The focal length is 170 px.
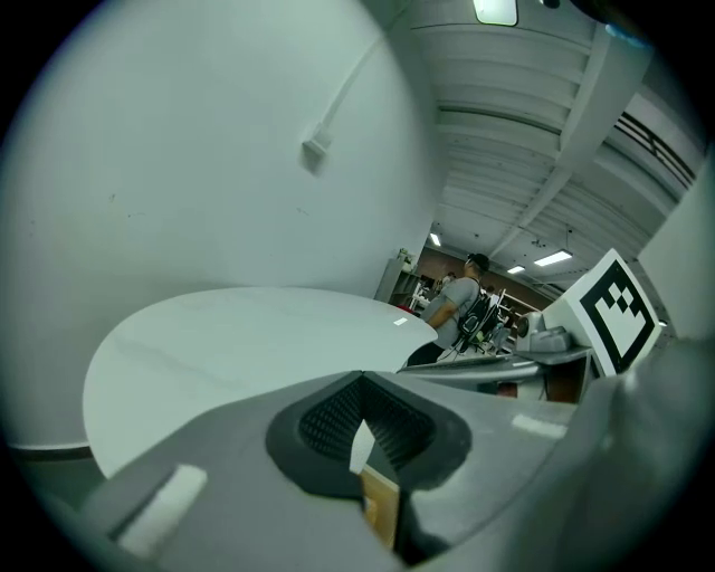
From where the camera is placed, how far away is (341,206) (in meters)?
0.744

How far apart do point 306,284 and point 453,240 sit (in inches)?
175.51

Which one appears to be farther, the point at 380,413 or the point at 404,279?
the point at 404,279

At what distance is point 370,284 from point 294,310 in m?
0.842

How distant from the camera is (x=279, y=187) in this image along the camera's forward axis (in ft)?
1.595

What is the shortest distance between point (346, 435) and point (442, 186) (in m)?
2.536

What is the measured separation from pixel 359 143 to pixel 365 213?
0.370m

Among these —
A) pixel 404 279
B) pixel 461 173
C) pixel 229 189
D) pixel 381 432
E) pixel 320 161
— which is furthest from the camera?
pixel 461 173

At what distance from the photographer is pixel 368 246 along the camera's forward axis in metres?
1.064

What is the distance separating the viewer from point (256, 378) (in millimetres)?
241

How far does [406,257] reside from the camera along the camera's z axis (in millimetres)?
1443

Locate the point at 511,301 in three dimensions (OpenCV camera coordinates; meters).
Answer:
(4.353, 0.360, 3.841)

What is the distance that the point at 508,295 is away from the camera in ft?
12.478

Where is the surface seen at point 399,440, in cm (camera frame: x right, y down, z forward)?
(2.1, 8.0, 6.9)

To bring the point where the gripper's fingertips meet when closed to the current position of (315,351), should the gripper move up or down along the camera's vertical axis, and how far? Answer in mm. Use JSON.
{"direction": "down", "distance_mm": 95}

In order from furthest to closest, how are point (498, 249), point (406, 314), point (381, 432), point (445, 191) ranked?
1. point (498, 249)
2. point (445, 191)
3. point (406, 314)
4. point (381, 432)

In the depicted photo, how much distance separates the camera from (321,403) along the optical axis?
69 mm

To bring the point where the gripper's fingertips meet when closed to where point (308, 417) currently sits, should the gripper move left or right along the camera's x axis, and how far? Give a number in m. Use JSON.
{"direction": "left", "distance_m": 0.029}

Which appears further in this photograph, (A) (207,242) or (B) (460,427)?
(A) (207,242)

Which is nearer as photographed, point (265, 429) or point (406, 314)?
point (265, 429)

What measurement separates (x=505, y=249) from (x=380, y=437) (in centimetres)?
484.9

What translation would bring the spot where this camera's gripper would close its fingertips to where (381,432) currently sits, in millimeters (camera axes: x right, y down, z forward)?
(6, 35, -26)

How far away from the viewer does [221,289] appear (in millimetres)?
443

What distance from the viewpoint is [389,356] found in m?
0.465

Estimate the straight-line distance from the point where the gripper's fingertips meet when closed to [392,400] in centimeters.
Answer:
3.6

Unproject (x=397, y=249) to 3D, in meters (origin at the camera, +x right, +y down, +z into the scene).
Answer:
(0.344, -0.348, 1.464)

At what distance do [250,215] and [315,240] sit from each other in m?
0.300
